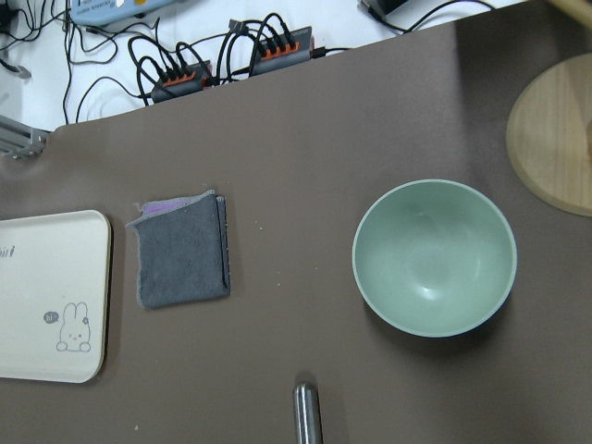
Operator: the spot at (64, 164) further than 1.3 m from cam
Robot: no
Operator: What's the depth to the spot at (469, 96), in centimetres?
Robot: Depth: 42.9 cm.
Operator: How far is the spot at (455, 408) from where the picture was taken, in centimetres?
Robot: About 38.7 cm.
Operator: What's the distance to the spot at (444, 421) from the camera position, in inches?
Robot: 15.3 in.
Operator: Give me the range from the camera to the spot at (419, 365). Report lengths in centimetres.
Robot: 40.4 cm or so.
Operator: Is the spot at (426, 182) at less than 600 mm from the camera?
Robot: yes
